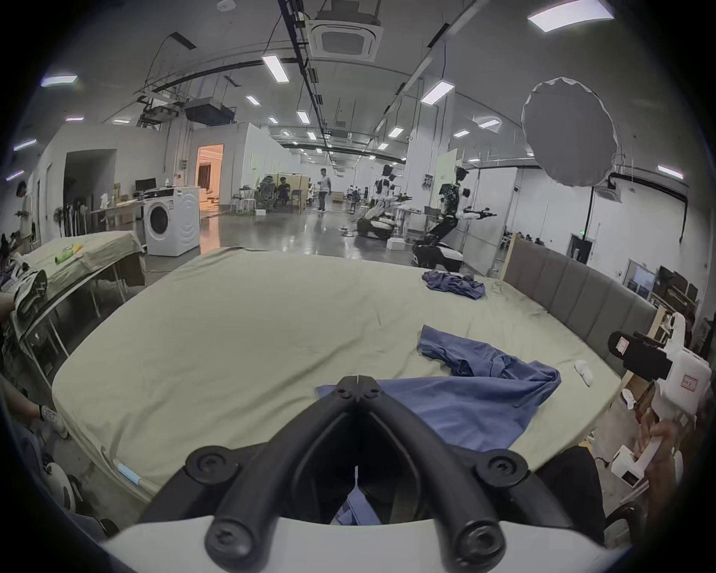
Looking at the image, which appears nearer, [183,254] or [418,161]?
[183,254]

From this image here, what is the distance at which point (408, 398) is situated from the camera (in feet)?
1.14

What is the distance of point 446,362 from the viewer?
481 millimetres

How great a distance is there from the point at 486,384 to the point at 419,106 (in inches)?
290.33

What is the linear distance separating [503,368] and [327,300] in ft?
1.88

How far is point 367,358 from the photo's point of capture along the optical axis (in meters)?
0.47

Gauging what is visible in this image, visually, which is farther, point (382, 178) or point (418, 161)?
point (418, 161)

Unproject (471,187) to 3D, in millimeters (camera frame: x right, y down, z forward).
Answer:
(2103, -1853, 3264)

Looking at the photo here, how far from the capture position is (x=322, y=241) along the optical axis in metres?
3.66

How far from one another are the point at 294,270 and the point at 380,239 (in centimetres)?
358.1

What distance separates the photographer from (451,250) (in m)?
2.82

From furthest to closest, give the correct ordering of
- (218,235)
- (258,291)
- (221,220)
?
(221,220) > (218,235) > (258,291)

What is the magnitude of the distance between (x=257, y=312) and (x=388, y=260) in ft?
8.77

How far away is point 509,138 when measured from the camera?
5.58 metres

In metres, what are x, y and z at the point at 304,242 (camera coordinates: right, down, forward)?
(-0.901, -0.764, 3.456)

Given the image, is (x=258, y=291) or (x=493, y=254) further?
(x=493, y=254)

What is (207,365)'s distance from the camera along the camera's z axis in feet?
1.15

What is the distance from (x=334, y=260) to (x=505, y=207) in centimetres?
275.3

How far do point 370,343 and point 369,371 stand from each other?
101mm

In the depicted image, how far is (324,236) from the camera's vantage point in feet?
13.26

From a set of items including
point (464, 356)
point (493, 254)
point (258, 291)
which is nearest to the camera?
point (464, 356)

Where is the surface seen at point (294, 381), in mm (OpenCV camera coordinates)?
(-124, 183, 374)

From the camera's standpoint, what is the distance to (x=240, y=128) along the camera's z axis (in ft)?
15.84
